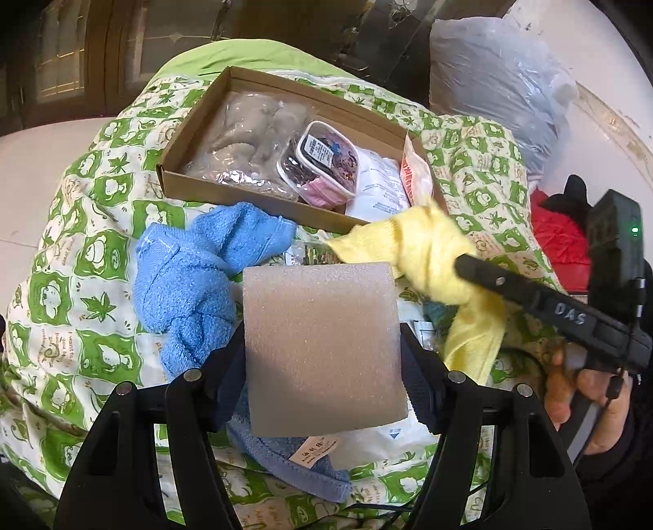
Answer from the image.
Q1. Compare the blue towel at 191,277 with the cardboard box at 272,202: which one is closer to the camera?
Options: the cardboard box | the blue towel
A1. the blue towel

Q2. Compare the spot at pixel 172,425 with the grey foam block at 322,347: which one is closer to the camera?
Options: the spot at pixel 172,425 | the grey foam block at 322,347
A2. the spot at pixel 172,425

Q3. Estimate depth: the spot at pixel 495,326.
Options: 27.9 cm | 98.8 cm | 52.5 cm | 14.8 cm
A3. 14.8 cm

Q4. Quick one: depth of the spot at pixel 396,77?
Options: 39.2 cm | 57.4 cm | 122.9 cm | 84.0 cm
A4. 84.0 cm

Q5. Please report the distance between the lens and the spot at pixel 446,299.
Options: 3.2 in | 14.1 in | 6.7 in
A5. 6.7 in

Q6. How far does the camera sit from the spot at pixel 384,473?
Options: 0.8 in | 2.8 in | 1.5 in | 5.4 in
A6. 5.4 in

